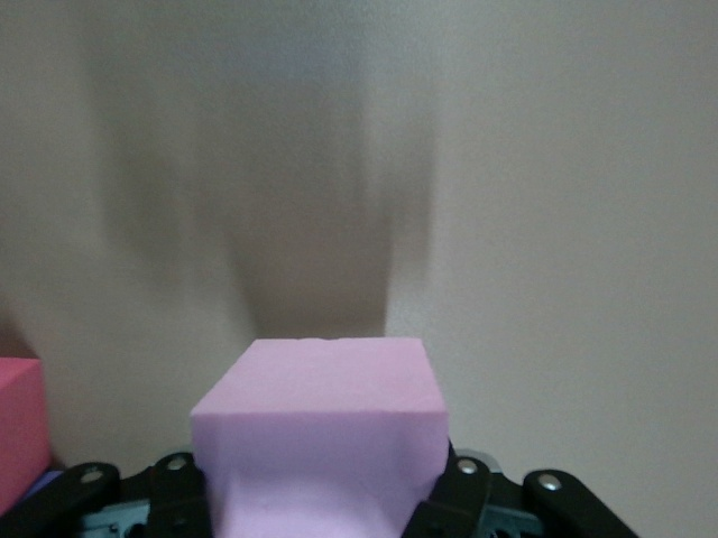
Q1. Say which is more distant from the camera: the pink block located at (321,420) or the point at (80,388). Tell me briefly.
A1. It would be the point at (80,388).

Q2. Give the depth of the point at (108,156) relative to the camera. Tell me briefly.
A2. Roughly 7.4 in from the viewpoint.

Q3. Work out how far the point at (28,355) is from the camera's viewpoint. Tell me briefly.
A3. Depth: 8.2 in.

